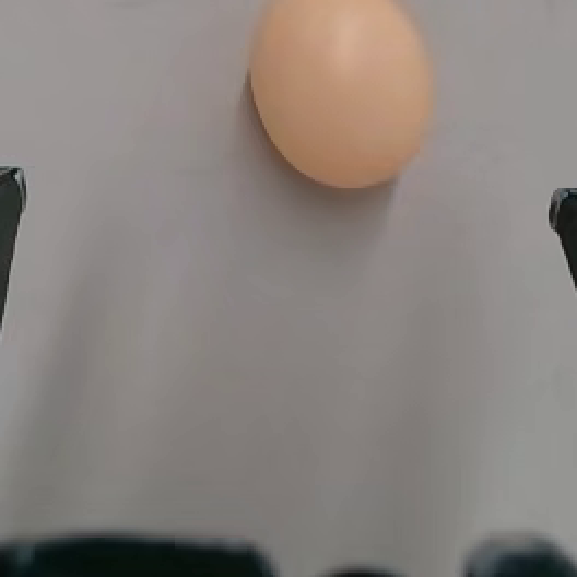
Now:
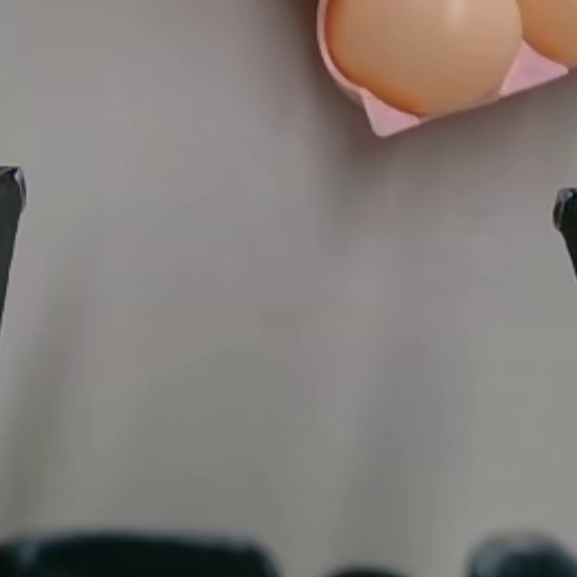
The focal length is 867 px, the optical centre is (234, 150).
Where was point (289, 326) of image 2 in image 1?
[126, 5]
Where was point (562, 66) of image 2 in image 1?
out of view
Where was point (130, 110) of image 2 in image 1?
out of view
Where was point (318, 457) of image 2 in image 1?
[145, 130]
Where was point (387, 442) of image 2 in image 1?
[220, 122]
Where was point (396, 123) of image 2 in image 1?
out of view
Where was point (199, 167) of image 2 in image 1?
out of view
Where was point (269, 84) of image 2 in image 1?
out of view
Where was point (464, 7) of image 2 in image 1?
out of view
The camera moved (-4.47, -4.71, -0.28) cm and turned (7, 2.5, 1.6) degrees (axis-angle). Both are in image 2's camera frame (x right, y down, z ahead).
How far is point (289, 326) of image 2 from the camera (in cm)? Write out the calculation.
Same point in image 1: (126, 5)
Lens distortion: small
Corrected for the turn = (126, 5) rotated by (-7, -2.5, -1.6) degrees = (86, 115)
Shift in y = 115 − 326 = -211 px
Pixels from centre = 115 − 150 = -35 px
Depth = (focal length × move down − pixels from centre × move ahead) ÷ shift = (867 × (-4.71) − (-35) × (-0.28)) ÷ (-211) = (-4083.57 − 9.8) ÷ (-211) = -4093.37 ÷ (-211) = 19.4 cm
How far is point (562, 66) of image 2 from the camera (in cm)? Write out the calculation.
Same point in image 1: out of view, so can't triangulate
Depth ≈ 21.6 cm
